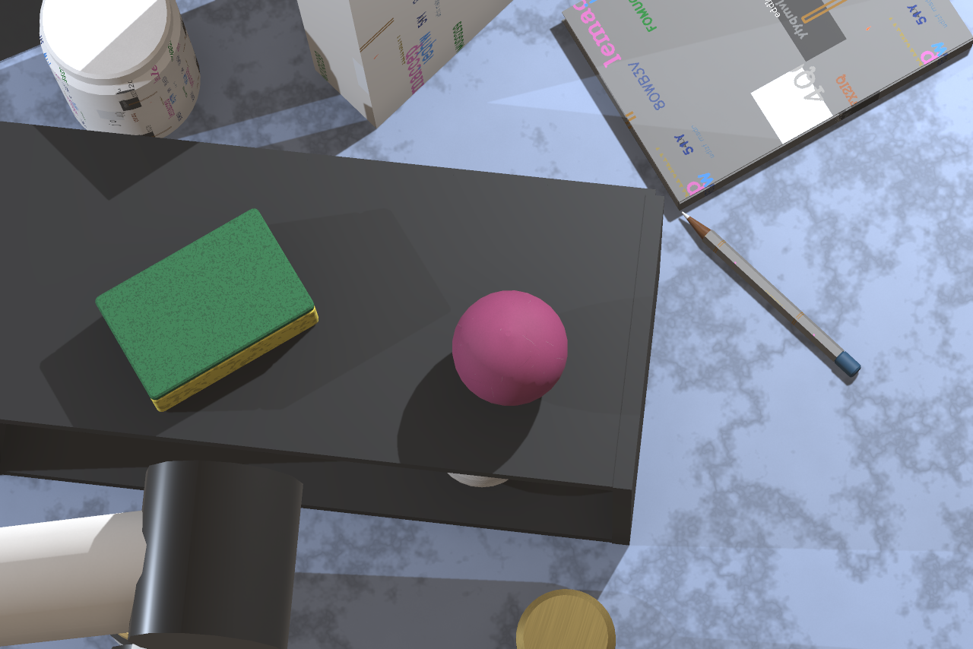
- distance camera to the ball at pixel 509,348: 1.6 metres
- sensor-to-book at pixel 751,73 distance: 1.9 metres
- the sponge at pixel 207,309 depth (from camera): 1.7 metres
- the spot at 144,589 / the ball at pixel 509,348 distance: 0.5 metres
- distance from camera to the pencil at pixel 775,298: 1.8 metres
